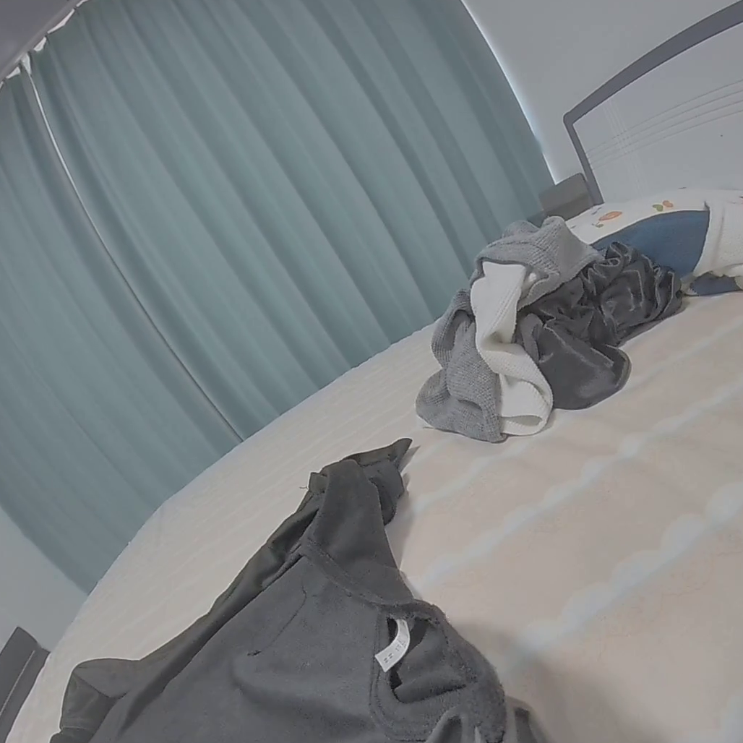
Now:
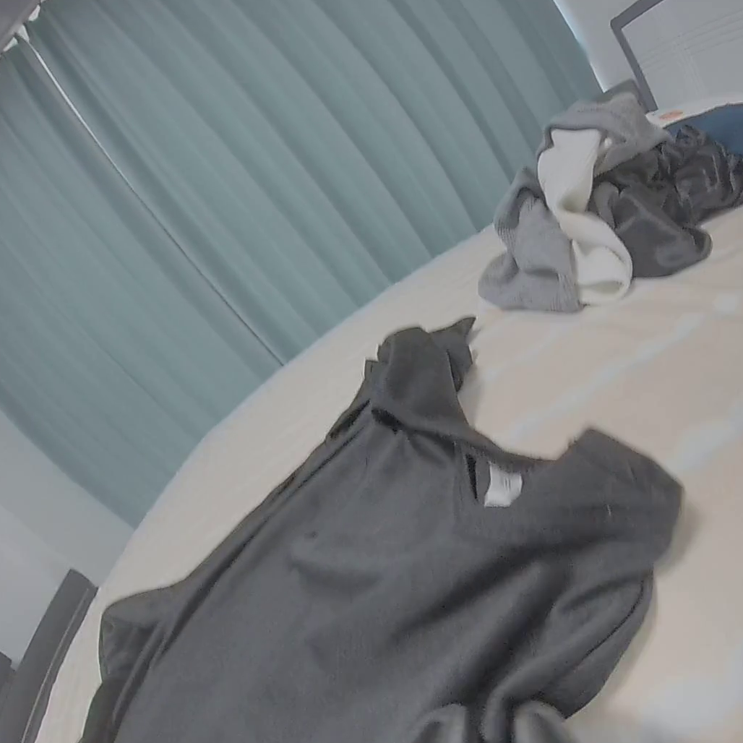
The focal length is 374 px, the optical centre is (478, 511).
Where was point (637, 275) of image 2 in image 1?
[557, 407]
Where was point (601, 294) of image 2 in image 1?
[522, 426]
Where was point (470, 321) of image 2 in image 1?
[406, 443]
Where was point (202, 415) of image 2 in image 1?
[158, 483]
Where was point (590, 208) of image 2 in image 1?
[515, 340]
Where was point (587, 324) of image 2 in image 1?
[507, 459]
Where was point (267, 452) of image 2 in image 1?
[218, 548]
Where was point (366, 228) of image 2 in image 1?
[327, 311]
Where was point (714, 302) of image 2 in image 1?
[620, 443]
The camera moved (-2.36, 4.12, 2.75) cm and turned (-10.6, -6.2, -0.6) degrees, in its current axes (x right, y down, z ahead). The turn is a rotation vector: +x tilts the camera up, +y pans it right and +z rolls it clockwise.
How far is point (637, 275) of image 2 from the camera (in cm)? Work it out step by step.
Same point in image 1: (557, 407)
Lens distortion: too large to triangulate
Estimated depth ≈ 24.6 cm
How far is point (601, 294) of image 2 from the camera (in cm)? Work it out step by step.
Same point in image 1: (522, 426)
Lens distortion: too large to triangulate
Estimated depth ≈ 24.9 cm
